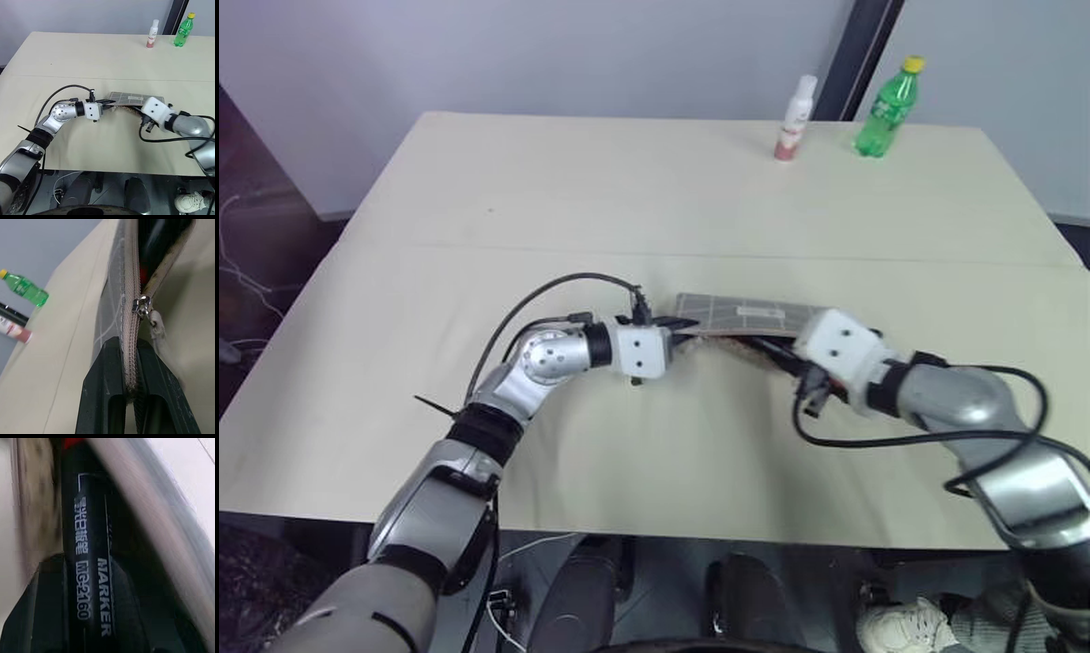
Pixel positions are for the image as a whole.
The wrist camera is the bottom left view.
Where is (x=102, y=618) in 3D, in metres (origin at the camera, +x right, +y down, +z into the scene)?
(-0.002, 0.020, 0.077)

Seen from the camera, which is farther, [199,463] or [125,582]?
[199,463]

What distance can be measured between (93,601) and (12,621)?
0.96 inches

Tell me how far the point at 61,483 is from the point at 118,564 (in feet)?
0.12

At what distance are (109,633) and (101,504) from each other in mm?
39

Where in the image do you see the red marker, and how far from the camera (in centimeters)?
(82,511), 8.9 centimeters

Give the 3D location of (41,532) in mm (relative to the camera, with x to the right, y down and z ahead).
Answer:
(-24, -5, 98)

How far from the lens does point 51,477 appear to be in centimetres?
10.1

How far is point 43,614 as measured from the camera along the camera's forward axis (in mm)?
63

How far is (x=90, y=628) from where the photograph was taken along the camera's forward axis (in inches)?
2.96

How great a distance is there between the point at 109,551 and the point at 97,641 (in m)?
0.03

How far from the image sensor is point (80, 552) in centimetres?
8.4

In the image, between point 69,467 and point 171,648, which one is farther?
point 69,467

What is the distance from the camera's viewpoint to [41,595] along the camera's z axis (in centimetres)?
6.8

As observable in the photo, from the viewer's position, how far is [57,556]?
0.286ft

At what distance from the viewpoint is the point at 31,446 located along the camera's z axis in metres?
0.10

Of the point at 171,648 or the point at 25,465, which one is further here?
the point at 25,465

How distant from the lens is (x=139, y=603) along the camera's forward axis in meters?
0.07
